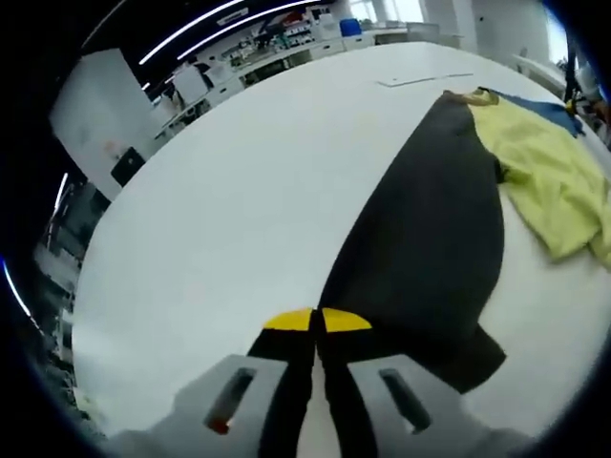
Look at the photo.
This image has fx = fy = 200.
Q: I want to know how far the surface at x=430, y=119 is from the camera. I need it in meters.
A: The camera is 0.197 meters from the surface at x=430, y=119.
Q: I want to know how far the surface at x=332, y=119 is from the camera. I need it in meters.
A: The camera is 0.266 meters from the surface at x=332, y=119.
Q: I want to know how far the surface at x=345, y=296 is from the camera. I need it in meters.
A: The camera is 0.133 meters from the surface at x=345, y=296.
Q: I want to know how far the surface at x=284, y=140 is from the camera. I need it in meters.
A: The camera is 0.272 meters from the surface at x=284, y=140.
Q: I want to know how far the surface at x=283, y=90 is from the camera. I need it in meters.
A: The camera is 0.467 meters from the surface at x=283, y=90.
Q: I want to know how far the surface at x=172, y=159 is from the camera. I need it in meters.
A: The camera is 0.484 meters from the surface at x=172, y=159.
